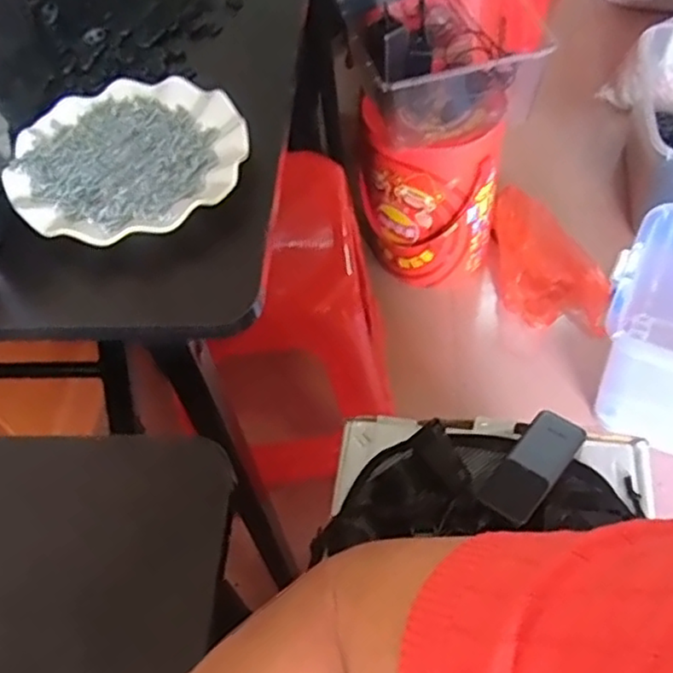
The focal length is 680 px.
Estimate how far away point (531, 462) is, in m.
0.66
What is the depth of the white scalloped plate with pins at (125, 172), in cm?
53.4
